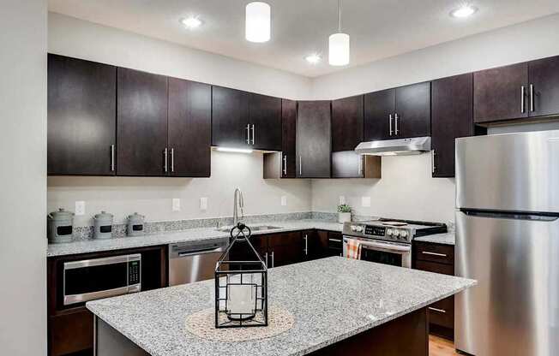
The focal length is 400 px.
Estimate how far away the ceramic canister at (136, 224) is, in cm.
359.2
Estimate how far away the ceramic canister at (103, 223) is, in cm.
337.9
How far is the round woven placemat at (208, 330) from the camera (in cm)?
137.7
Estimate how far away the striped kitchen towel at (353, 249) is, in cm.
390.3
